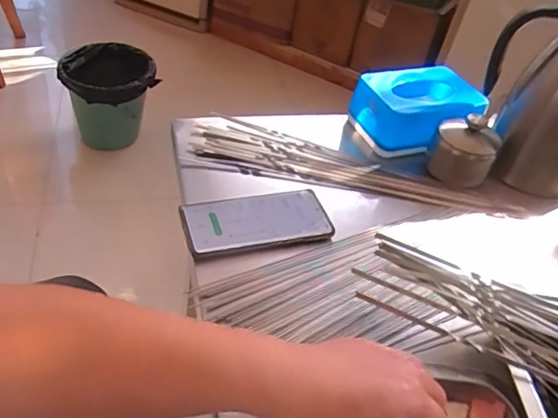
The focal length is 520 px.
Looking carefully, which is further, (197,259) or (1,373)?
(197,259)

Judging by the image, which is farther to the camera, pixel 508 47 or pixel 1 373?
pixel 508 47

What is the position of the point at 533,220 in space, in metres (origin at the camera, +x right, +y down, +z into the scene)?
(0.315, 0.012, 0.687)

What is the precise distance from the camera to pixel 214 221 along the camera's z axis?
0.581 metres

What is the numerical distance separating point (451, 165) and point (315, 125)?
20.2cm

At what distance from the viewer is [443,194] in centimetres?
68.9

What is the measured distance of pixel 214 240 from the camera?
0.562 metres

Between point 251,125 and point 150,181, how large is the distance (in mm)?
791

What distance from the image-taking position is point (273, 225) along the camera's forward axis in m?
0.588

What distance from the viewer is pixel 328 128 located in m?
0.798

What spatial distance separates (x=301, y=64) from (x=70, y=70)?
977mm

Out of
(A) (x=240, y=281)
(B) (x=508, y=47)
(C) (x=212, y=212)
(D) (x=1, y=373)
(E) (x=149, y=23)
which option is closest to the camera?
(D) (x=1, y=373)

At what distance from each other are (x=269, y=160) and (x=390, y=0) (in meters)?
1.299

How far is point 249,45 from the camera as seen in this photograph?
2146 millimetres

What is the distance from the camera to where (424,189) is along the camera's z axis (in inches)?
27.21

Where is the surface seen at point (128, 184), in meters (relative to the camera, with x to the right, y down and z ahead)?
(-0.449, -0.073, 1.505)

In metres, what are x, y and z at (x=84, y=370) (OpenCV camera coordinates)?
(-0.132, 0.109, 0.349)

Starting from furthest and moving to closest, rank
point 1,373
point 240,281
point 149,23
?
1. point 149,23
2. point 240,281
3. point 1,373

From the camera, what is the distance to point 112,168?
1.523m

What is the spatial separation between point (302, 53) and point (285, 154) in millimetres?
1457

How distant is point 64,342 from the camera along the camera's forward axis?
34.6 centimetres

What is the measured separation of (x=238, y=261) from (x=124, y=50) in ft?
3.720

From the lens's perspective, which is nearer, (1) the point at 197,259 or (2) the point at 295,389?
(2) the point at 295,389
